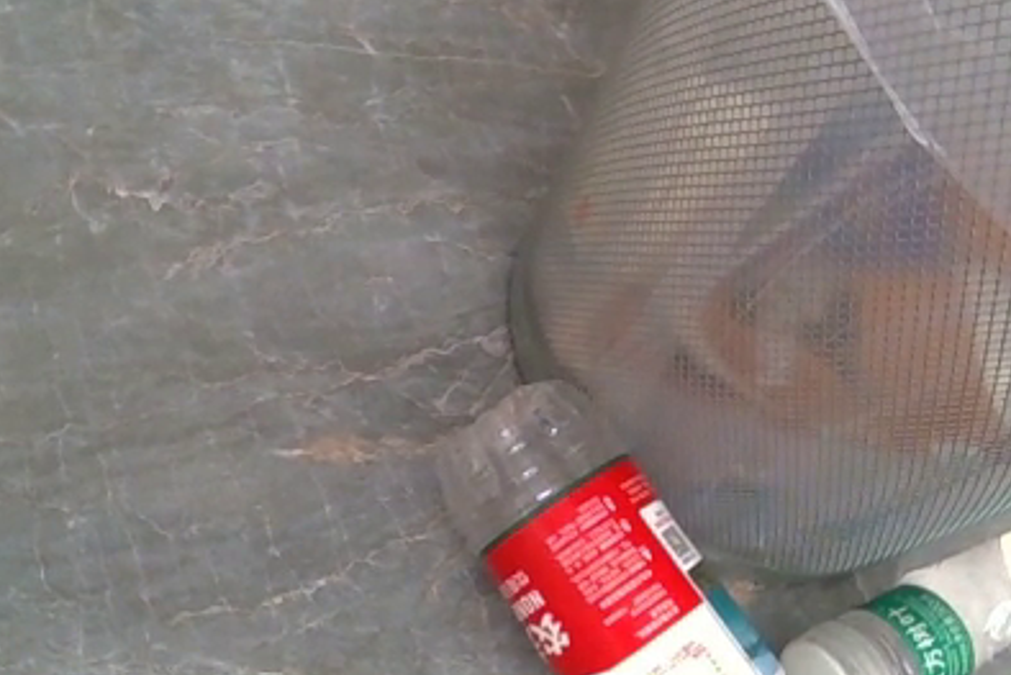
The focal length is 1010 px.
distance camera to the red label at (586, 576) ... 12.4 inches
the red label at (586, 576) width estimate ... 2.0 inches
